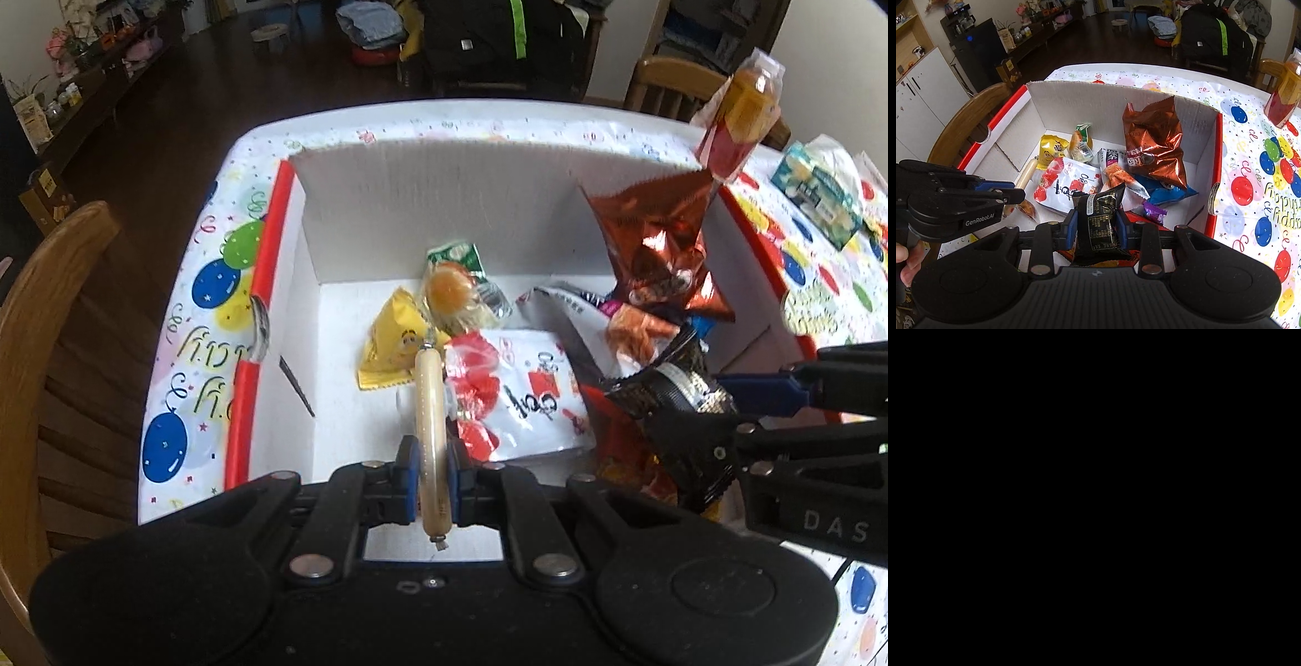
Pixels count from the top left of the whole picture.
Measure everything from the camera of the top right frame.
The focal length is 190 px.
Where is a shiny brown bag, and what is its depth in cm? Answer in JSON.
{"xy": [1152, 144], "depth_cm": 17.7}
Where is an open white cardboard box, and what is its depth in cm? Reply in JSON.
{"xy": [1073, 106], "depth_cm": 26.6}
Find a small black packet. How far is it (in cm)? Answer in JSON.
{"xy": [1098, 223], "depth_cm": 12.8}
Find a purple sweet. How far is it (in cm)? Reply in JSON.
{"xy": [1154, 210], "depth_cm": 19.7}
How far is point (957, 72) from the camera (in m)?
1.43
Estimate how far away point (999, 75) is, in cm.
175.2
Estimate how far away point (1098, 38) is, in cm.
226.0
